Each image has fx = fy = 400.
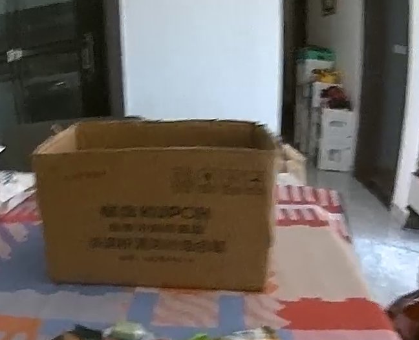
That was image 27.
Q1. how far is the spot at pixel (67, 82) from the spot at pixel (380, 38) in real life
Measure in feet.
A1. About 9 feet

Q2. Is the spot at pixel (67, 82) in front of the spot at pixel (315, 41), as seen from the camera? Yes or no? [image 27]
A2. Yes

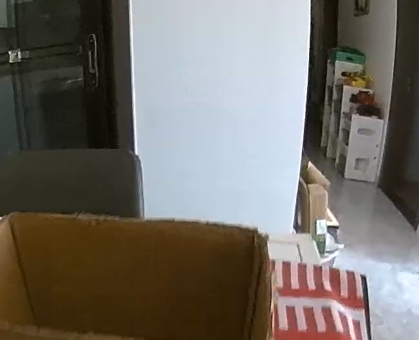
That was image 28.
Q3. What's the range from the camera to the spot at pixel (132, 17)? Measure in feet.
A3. About 4 feet

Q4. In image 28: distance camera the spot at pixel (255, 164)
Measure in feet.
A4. About 5 feet

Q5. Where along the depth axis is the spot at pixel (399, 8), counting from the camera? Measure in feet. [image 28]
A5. About 9 feet

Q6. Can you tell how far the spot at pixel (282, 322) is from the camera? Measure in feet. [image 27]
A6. About 1 foot

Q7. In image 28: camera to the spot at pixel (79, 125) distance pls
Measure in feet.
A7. About 5 feet

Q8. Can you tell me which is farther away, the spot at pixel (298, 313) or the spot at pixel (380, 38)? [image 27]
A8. The spot at pixel (380, 38)

